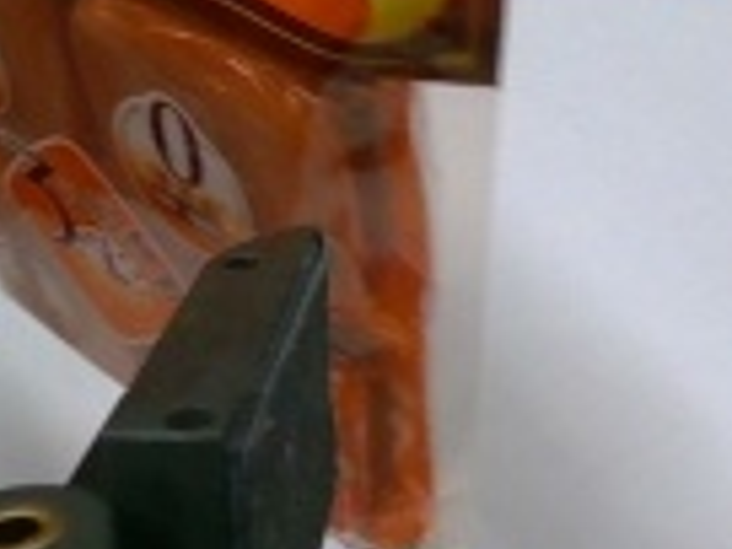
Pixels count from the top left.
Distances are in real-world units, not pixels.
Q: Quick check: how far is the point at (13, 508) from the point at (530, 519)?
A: 29.5 centimeters
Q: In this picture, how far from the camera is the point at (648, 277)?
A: 42.3 centimeters
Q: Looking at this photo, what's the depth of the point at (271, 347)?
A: 8.3 centimeters
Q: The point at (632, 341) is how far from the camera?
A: 39.9 centimeters
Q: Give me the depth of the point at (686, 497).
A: 34.8 centimeters
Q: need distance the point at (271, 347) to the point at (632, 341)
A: 33.2 centimeters
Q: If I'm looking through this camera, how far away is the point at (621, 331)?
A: 40.4 centimeters
